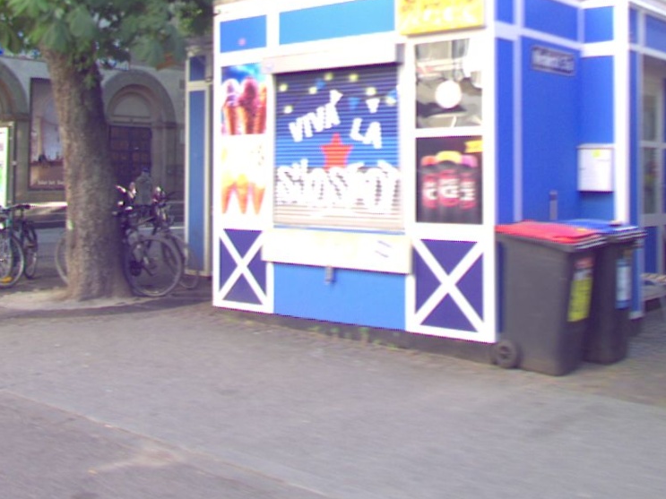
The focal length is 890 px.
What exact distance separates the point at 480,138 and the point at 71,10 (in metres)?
3.78

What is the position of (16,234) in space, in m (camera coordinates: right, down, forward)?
(-4.23, -0.22, 12.20)

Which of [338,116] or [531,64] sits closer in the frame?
[531,64]

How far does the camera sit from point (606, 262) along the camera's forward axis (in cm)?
679

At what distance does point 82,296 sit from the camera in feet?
33.2

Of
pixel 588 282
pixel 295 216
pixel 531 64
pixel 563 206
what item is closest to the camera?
pixel 588 282

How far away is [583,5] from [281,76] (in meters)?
2.81

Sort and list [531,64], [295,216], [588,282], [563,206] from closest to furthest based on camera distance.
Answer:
[588,282] → [531,64] → [563,206] → [295,216]

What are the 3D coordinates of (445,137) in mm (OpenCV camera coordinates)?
(906, -868, 7045)

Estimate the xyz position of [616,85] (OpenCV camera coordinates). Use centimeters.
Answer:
(251, -140, 774)

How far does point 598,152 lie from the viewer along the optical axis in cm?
781

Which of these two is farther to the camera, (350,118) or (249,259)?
(249,259)

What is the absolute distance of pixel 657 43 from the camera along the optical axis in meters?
8.22

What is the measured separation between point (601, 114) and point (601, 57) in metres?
0.49

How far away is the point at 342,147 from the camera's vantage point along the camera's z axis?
7.71m

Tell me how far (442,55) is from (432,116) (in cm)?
48

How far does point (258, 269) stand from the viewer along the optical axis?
8495 mm

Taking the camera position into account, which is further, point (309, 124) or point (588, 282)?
point (309, 124)

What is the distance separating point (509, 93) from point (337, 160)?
1.67 m

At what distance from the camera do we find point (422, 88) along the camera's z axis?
7165mm

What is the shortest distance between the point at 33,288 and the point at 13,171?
152 cm

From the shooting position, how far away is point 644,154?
8.02m

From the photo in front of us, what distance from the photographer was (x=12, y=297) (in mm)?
10571
